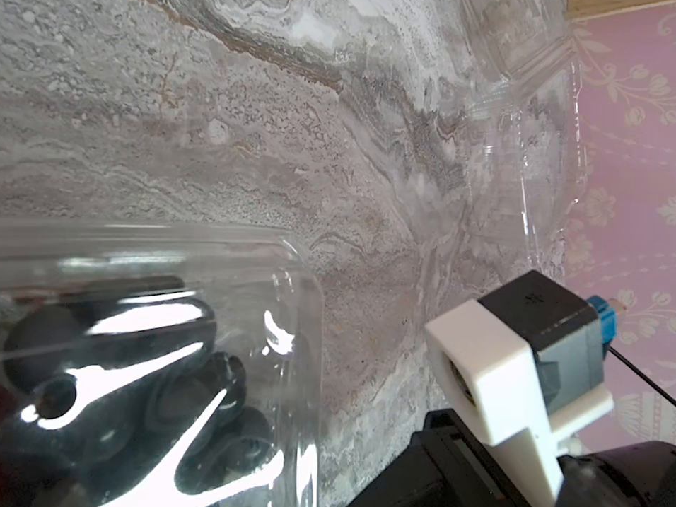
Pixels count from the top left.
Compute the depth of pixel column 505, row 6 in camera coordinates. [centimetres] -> 43.7 centimetres.
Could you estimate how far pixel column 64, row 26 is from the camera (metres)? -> 0.150 metres.
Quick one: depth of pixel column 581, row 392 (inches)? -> 6.0 inches.
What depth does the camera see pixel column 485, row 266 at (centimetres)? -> 44.4 centimetres.
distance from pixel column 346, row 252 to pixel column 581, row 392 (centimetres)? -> 15.0 centimetres.
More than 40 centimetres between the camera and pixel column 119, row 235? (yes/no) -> No.
